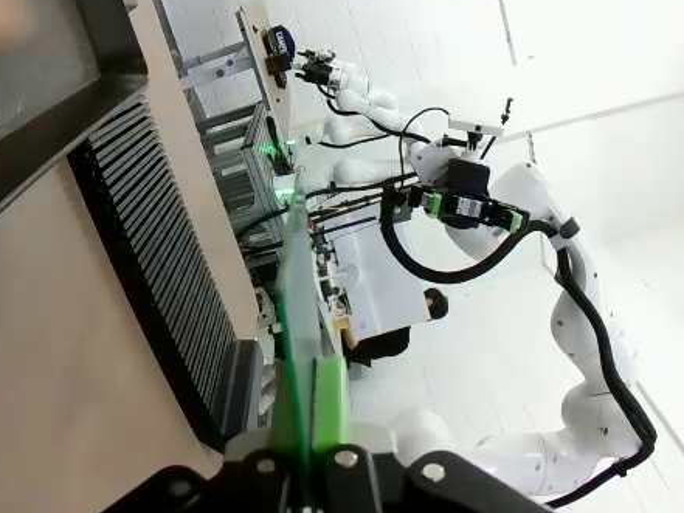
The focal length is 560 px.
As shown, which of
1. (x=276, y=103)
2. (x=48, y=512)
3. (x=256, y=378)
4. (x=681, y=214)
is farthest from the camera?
(x=681, y=214)

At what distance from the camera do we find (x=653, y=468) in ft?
9.236

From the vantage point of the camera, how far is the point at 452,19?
3.963 m

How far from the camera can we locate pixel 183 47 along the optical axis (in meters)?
3.779

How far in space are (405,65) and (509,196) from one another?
354.6 centimetres

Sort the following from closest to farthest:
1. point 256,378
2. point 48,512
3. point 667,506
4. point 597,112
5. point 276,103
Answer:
point 48,512
point 256,378
point 276,103
point 667,506
point 597,112

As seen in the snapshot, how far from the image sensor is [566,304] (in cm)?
87.3

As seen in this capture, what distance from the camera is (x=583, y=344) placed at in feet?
2.742

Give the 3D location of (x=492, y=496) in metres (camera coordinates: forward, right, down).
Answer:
(0.098, 0.029, 0.046)

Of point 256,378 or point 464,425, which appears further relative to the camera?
point 464,425

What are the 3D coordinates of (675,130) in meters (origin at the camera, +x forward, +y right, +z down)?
(4.367, 3.027, -1.123)

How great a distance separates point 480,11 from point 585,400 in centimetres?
379.1

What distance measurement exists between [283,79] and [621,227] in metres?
3.702

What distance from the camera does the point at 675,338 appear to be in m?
3.605

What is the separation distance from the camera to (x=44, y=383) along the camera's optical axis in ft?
0.985

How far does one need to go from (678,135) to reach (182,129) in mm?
4994

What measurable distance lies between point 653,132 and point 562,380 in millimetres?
2377

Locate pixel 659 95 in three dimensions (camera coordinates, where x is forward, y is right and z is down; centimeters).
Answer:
(422.6, 279.6, -139.7)

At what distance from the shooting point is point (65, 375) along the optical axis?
1.077 feet

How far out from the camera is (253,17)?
220.2 cm

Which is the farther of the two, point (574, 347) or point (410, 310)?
point (410, 310)

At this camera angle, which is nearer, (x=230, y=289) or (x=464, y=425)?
(x=230, y=289)

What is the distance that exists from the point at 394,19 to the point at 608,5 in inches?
71.04
